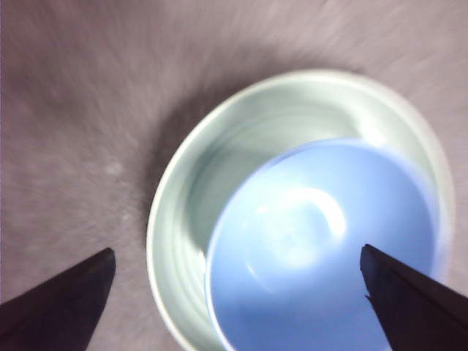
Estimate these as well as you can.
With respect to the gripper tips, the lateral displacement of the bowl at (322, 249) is 2.2 in to the right.
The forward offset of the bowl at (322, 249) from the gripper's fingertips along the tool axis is 3.8 in.
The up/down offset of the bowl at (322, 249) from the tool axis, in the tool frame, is 2.3 in down.
